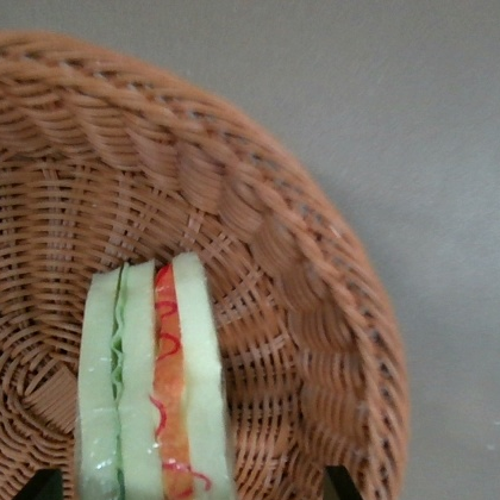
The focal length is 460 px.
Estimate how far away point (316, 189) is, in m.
0.155
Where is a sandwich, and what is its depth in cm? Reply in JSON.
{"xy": [151, 417], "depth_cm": 15.2}
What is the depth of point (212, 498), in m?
0.150
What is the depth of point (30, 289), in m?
0.198
